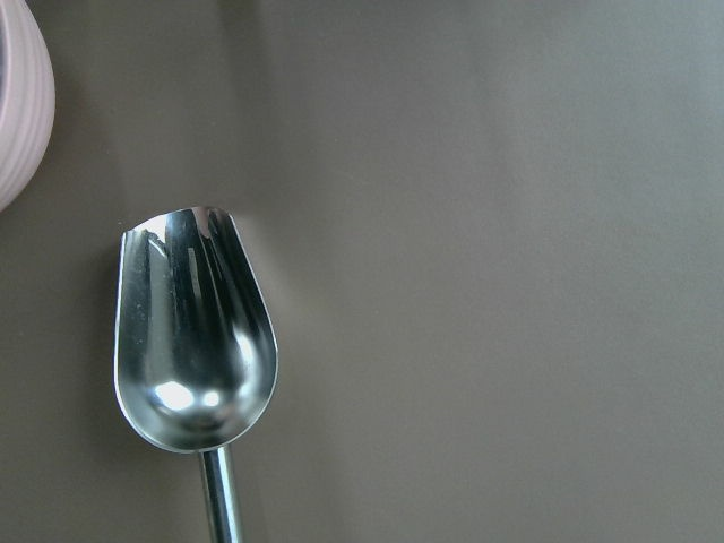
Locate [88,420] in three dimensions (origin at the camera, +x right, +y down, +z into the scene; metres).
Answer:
(-0.182, 0.100, 0.347)

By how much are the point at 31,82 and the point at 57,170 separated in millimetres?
83

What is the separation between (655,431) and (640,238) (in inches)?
4.90

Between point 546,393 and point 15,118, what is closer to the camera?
point 15,118

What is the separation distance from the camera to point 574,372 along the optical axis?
335 millimetres

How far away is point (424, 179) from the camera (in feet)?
1.096

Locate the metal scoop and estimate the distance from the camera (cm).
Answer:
[192,341], 31.7 cm

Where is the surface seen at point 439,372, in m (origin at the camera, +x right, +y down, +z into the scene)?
(0.049, 0.066, 0.338)

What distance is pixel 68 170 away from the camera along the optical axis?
1.121 ft

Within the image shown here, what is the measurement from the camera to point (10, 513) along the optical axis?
350 millimetres

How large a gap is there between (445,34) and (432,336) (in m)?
0.192

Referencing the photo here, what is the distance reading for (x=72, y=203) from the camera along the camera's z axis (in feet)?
1.123

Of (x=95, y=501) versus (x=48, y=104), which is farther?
(x=95, y=501)

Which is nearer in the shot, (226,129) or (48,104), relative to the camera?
(48,104)

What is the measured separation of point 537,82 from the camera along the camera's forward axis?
0.330 m

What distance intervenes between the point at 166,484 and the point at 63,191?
20.5 centimetres

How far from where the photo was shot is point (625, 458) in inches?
13.21

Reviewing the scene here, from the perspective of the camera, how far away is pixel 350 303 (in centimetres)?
33.8
